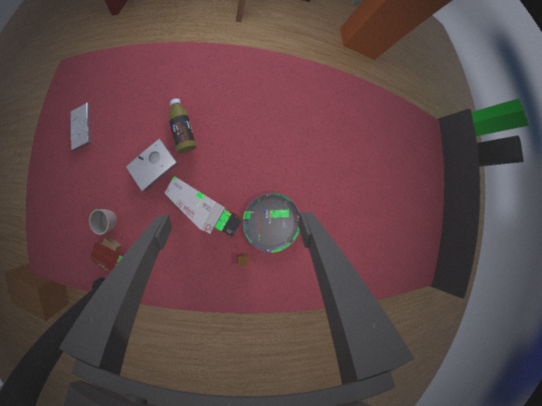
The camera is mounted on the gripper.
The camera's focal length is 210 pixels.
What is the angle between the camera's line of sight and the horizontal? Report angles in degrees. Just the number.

76

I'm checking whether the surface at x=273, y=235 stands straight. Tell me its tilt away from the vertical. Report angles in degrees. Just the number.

90

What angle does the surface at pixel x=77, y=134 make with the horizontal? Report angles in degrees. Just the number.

0

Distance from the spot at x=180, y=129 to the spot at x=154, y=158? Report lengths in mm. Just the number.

108

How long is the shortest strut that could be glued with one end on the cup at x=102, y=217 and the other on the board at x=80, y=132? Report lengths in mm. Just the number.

220

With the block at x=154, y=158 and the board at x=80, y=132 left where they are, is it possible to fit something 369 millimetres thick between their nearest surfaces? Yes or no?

no

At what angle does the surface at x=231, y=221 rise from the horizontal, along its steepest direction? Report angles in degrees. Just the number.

0

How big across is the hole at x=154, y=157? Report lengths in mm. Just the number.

34

